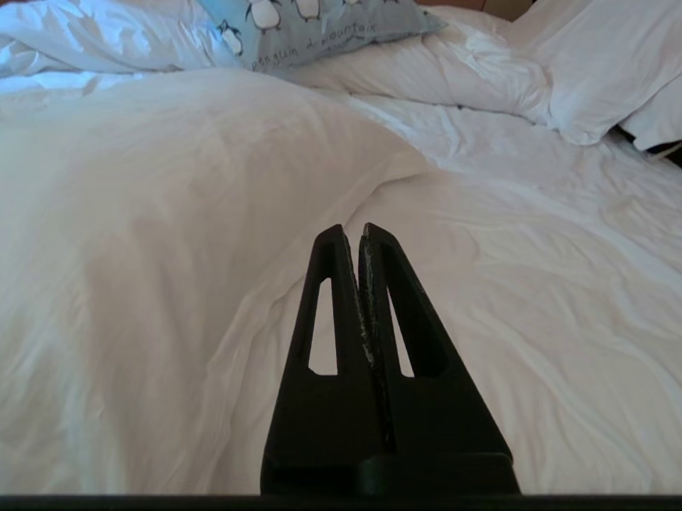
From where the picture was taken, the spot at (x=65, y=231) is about 31.7 cm away.
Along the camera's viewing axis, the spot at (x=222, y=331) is 39.1 cm out.
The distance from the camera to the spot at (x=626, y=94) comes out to 109.0 cm.
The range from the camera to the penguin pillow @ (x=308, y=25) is 109.8 cm.
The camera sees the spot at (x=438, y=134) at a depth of 107.9 cm.
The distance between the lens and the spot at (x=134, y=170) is 38.1 cm.
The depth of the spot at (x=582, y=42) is 122.6 cm.
